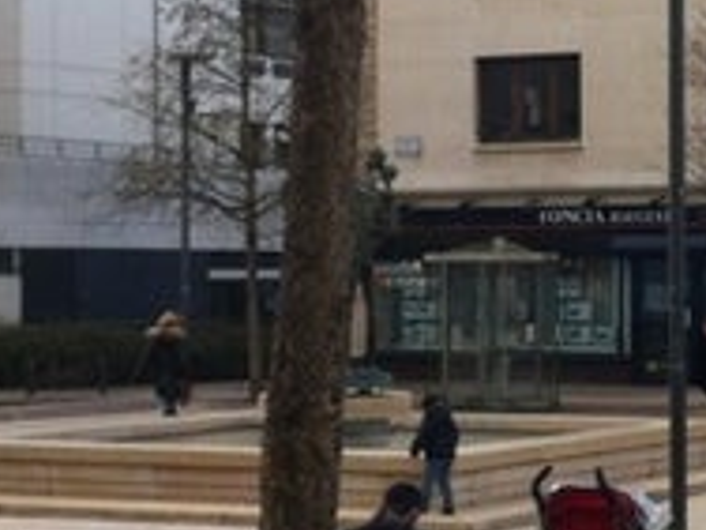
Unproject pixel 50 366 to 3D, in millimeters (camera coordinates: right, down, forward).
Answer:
(-5457, 1839, 44679)

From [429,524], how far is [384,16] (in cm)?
2747

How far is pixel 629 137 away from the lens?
39487 mm

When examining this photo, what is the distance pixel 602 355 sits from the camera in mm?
40010

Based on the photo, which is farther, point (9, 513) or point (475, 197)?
point (475, 197)

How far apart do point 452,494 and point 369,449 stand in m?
3.16

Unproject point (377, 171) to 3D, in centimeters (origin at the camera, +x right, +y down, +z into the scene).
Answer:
(35, -131, 3378)

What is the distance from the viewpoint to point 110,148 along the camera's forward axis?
5747 centimetres

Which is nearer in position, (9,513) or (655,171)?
(9,513)

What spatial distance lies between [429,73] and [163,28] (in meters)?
16.4

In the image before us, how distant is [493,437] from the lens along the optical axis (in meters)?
21.7

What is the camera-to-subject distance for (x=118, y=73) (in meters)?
57.8

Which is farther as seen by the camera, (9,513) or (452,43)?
(452,43)

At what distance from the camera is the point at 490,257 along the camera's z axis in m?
30.5

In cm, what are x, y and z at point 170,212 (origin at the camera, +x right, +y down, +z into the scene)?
(-416, -122, 5614)

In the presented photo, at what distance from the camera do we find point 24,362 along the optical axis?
4428 centimetres

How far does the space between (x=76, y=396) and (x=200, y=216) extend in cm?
1221

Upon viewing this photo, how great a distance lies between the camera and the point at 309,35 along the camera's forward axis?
887cm

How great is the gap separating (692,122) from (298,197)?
29883 mm

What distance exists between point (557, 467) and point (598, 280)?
21.7 meters

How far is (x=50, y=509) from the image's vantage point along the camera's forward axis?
1818 cm
